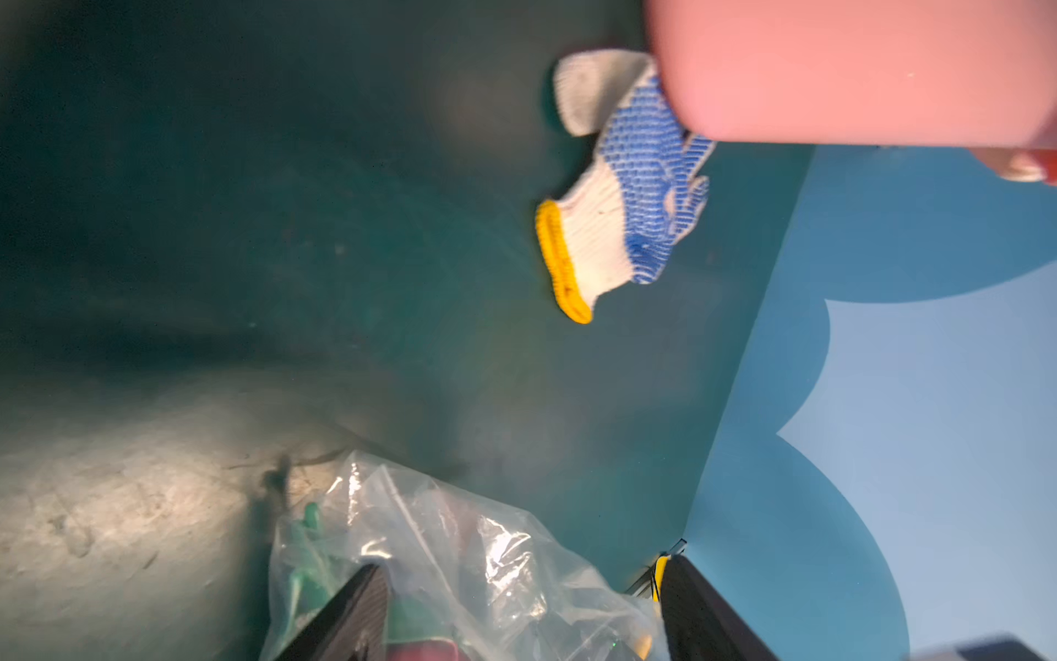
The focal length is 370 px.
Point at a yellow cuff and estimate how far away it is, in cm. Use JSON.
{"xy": [574, 306], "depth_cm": 21.2}
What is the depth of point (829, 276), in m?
0.544
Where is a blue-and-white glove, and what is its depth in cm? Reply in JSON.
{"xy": [611, 230], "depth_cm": 20.0}
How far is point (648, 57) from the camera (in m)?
0.172
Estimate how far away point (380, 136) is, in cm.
12.2
